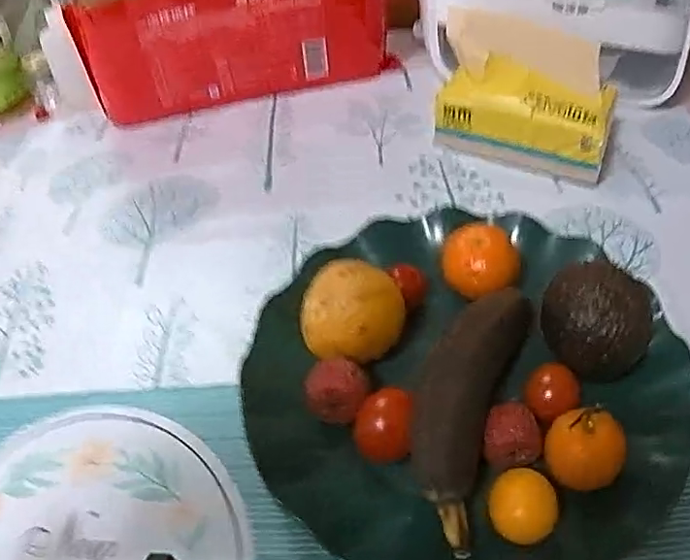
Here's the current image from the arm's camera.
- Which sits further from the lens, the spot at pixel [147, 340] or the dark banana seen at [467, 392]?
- The spot at pixel [147, 340]
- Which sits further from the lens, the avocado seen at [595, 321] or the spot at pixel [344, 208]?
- The spot at pixel [344, 208]
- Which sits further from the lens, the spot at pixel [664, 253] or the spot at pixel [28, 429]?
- The spot at pixel [664, 253]
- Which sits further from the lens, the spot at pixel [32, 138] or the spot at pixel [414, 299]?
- The spot at pixel [32, 138]
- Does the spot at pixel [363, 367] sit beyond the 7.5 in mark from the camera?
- Yep
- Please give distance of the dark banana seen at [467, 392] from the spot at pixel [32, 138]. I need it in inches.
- Approximately 22.3 in
